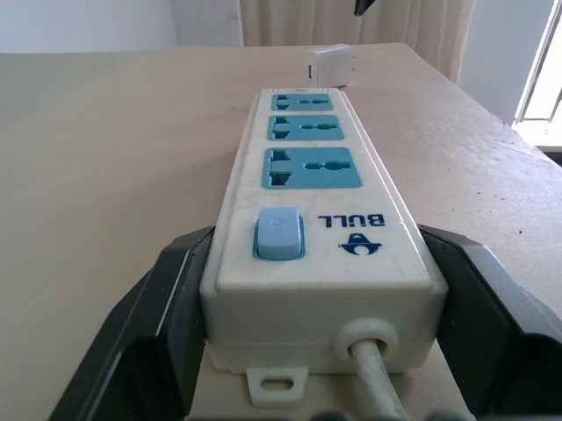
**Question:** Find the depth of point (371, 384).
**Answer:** 0.075 m

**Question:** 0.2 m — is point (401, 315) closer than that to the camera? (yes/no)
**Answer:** yes

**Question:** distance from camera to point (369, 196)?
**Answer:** 0.106 m

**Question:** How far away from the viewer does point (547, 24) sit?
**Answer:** 1.309 m

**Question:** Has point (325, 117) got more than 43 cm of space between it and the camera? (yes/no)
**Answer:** no

